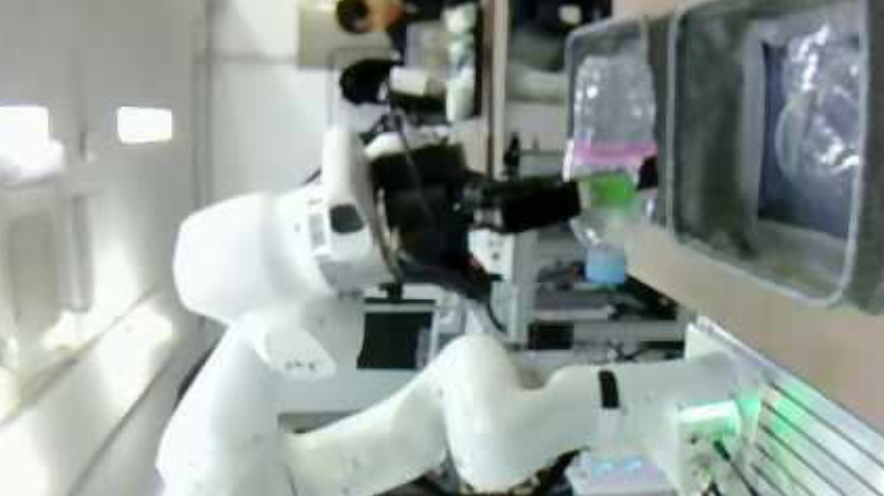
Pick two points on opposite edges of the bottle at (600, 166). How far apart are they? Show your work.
Real size ~ 5.3 cm
Opposite edges: (566, 163), (639, 171)
Size in the image = sqrt((639 - 566)**2 + (171 - 163)**2) = 73 px
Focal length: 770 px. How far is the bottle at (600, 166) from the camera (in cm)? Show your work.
Depth = focal length * real size / size in the image = 770 * 5.3 / 73 = 55.9 cm
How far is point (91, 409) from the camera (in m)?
3.249
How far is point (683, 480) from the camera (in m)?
1.038
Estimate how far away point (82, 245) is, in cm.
327.4
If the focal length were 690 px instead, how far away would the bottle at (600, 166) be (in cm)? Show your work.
Depth = focal length * real size / size in the image = 690 * 5.3 / 73 = 50.1 cm
